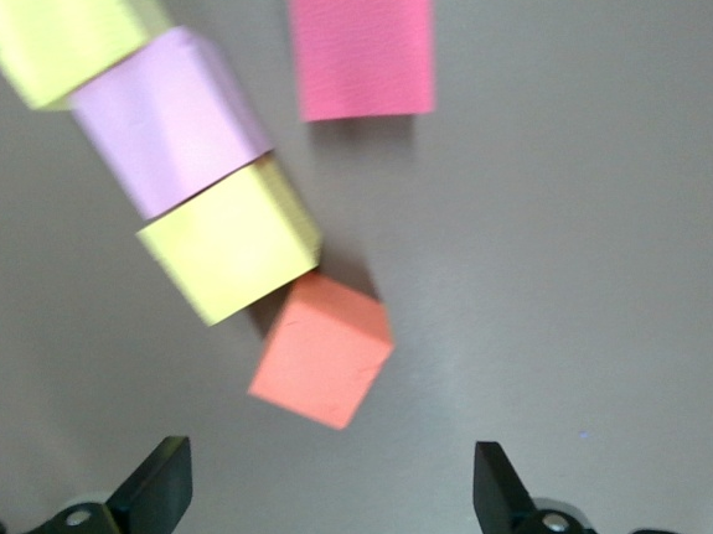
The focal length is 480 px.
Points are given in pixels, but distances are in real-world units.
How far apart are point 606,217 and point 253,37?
23.8cm

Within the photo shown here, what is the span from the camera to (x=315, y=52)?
8.42 inches

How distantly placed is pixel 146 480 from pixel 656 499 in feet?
1.381

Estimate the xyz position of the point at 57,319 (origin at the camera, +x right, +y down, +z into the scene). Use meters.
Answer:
(-0.194, 0.034, 0.312)

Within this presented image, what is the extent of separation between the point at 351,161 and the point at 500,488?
0.211m

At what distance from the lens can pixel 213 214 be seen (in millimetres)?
234

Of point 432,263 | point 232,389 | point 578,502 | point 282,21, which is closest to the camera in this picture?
point 282,21

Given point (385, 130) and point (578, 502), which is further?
point (578, 502)

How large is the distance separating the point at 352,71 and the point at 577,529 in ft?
0.629

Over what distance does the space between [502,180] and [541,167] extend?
24 millimetres

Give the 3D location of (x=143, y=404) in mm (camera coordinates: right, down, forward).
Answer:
(-150, 97, 335)

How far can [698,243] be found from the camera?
31.1 centimetres

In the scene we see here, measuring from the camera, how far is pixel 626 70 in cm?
27.6

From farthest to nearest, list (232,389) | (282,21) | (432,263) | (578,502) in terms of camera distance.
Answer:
(578,502), (232,389), (432,263), (282,21)

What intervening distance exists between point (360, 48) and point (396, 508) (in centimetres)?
33.2

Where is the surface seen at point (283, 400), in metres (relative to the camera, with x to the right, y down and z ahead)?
(-0.042, 0.076, 0.272)

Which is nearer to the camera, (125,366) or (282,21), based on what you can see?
(282,21)

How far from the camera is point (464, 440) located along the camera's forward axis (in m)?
0.355

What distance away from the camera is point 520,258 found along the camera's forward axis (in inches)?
12.22

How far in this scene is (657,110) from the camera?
0.930 ft

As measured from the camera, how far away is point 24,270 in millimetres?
301

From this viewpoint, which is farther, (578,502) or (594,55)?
(578,502)

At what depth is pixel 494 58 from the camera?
272mm
